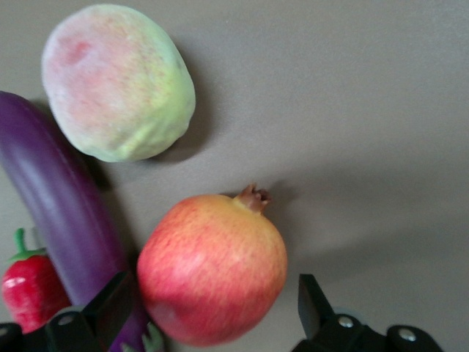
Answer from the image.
Prompt: vertical offset of the round red-yellow fruit located at (212, 267) from the tool axis in the tool frame (cm)? Tell me briefly.
Response: Move 2.3 cm up.

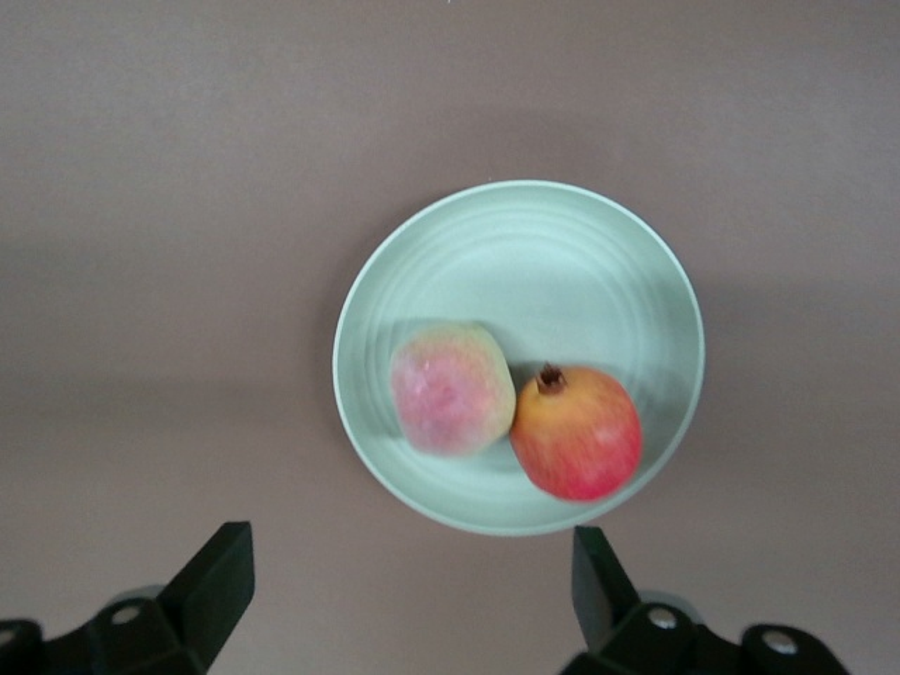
Prompt: vertical offset of the plate located at (563, 269) from the tool axis in the tool frame (cm)? Tell me briefly.
Response: Move 8.3 cm up.

